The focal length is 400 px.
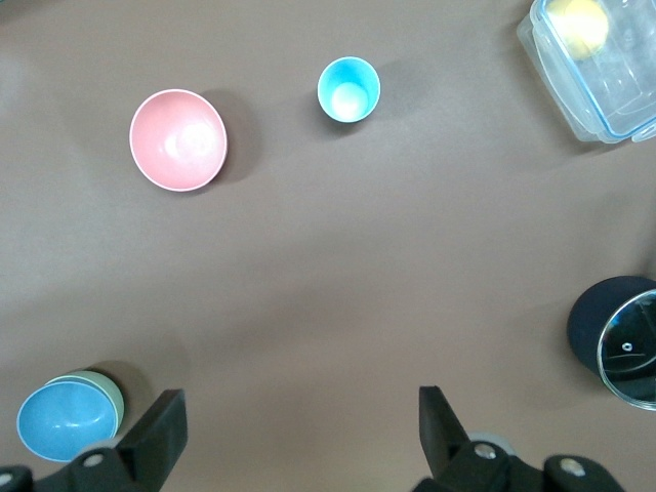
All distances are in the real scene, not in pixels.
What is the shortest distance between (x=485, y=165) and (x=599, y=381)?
382 mm

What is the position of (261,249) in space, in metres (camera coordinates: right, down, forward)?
(-0.105, 0.003, 0.608)

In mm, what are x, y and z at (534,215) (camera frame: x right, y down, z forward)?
(296, -46, 572)

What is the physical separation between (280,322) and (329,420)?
18.6cm

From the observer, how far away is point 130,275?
0.629m

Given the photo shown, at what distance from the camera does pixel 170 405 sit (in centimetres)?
13.4

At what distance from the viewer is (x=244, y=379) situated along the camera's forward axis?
2.126 ft

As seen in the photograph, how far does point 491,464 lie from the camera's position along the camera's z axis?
0.323 ft

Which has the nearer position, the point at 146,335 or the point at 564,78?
the point at 564,78

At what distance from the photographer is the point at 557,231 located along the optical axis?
0.574m

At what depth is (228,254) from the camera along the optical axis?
2.010ft

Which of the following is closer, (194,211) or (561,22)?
(561,22)

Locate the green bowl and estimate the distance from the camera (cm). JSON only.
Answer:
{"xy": [116, 395], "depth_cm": 61.8}

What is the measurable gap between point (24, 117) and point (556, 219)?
80.8 centimetres

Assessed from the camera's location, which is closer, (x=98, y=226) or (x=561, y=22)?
(x=561, y=22)

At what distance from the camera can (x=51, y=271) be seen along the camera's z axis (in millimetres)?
637

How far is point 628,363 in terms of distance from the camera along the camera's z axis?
1.706 ft

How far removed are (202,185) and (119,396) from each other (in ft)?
1.222
